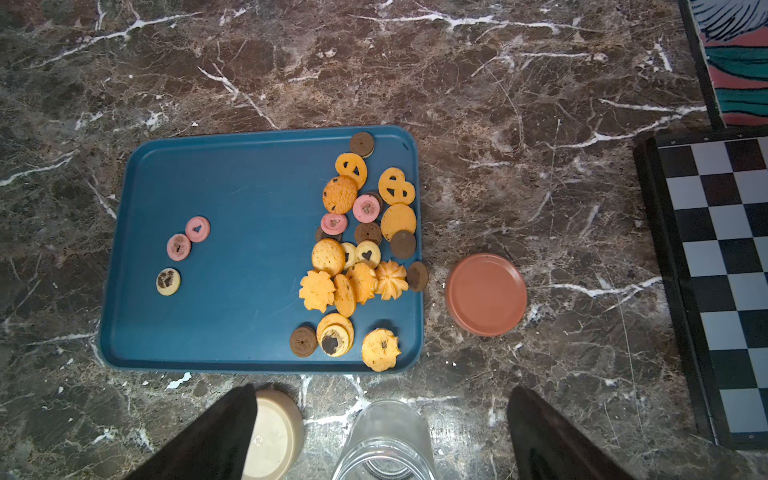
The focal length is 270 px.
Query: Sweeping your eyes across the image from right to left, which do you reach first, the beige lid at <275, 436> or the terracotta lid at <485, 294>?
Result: the terracotta lid
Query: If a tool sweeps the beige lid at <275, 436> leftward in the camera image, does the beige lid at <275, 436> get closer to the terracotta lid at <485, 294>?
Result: no
